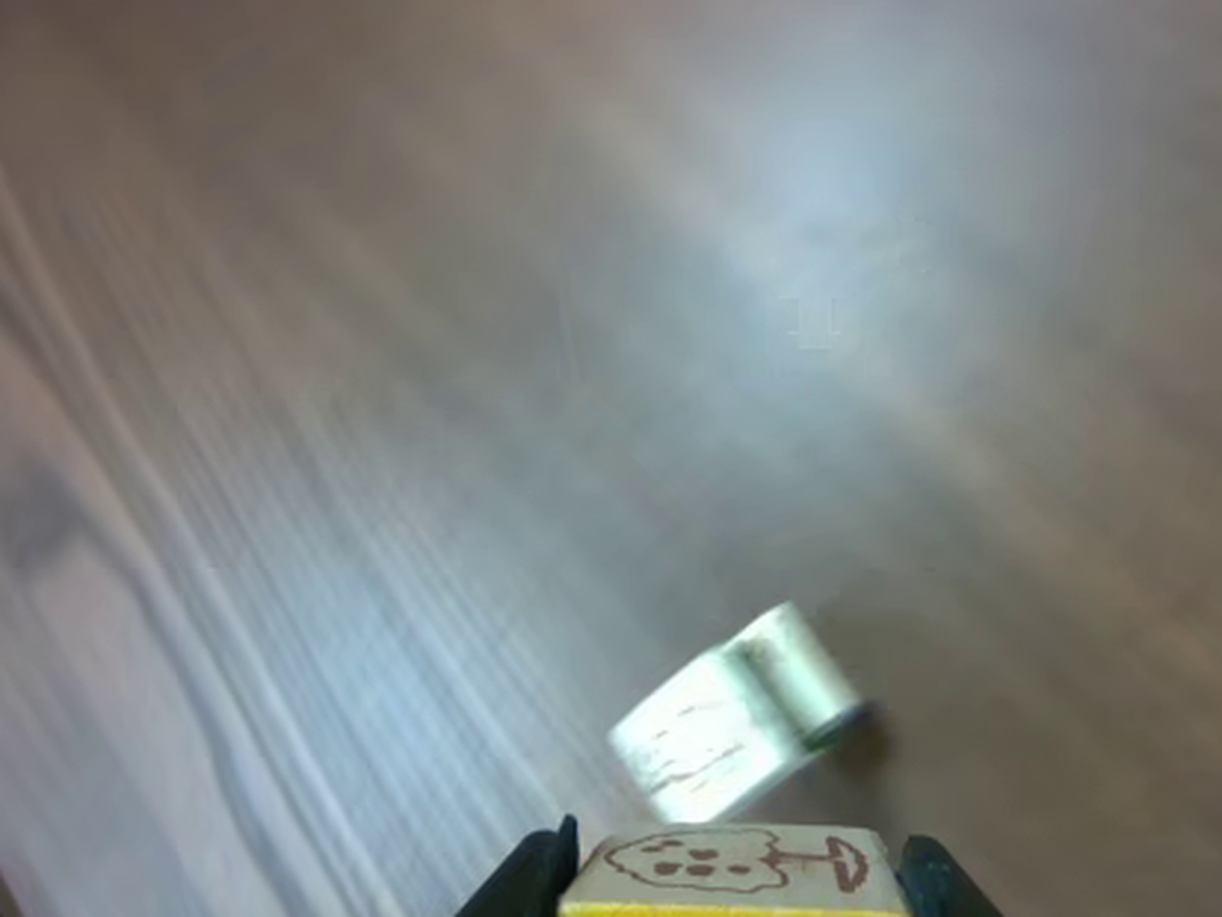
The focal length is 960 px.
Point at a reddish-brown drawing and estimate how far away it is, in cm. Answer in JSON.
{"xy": [702, 859], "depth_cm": 8.9}
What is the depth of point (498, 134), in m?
0.326
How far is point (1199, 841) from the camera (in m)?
0.226
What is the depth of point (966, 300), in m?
0.263
